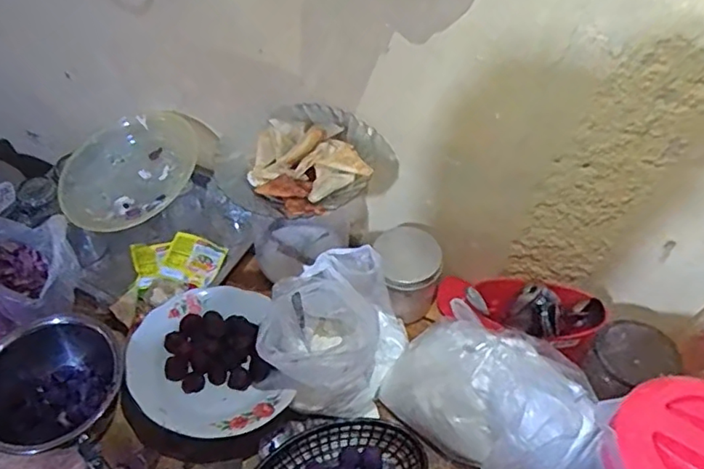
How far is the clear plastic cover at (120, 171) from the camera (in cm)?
89.0
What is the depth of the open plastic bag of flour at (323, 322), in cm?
70.9
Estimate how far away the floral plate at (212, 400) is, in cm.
69.9
